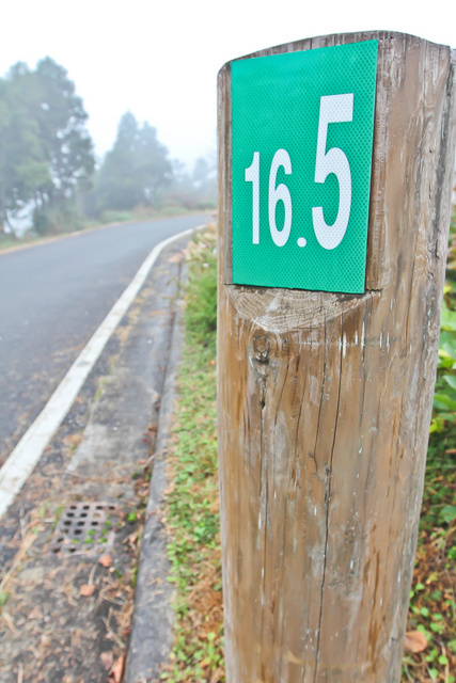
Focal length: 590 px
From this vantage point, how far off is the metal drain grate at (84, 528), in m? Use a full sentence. The camera is separated from the metal drain grate at (84, 528) by 2.804 m.
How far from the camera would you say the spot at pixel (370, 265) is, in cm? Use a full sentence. From the lens, the spot at pixel (370, 265) is about 129.7 cm away.
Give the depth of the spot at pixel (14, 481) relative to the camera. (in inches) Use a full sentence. Measured from the camera, the spot at pixel (14, 481) is 123.1 in away.
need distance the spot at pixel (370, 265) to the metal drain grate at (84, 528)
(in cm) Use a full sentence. The metal drain grate at (84, 528) lies at a distance from the spot at pixel (370, 265) of about 208.5 cm.
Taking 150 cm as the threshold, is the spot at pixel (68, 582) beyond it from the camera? yep
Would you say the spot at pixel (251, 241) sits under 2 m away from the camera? yep
